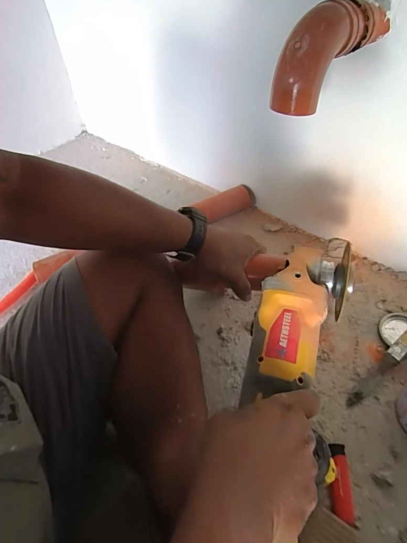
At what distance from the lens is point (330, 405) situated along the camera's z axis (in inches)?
20.62

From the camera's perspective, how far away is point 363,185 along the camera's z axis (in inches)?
23.00

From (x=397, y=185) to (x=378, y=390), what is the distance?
1.078 feet

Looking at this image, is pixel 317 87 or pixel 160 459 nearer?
pixel 317 87

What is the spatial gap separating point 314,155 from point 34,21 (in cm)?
78.8

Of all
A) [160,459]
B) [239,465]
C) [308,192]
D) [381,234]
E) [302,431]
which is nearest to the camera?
[239,465]

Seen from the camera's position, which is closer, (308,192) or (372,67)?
(372,67)

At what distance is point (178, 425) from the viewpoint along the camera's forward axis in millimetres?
434

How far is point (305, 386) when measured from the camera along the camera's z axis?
1.110 ft

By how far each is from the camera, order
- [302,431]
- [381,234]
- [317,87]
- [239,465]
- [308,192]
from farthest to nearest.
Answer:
[308,192], [381,234], [317,87], [302,431], [239,465]

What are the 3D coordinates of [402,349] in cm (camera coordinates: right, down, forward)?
(31.6, 11.9, 53.9)

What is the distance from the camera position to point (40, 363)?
42.5cm

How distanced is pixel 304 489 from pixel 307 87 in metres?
0.370

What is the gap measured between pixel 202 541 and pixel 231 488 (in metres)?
0.031

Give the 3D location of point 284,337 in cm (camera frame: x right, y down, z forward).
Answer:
(8.2, 6.3, 34.7)

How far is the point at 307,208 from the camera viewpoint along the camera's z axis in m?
0.707

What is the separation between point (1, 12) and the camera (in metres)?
0.751

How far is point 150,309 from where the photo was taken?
0.457 meters

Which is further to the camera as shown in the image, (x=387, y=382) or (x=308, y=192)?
(x=308, y=192)

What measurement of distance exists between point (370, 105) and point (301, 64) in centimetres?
23.7

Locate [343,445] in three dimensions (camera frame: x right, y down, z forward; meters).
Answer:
(0.191, 0.229, 0.484)

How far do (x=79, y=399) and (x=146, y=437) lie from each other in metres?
0.088

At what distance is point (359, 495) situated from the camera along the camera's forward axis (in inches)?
18.02
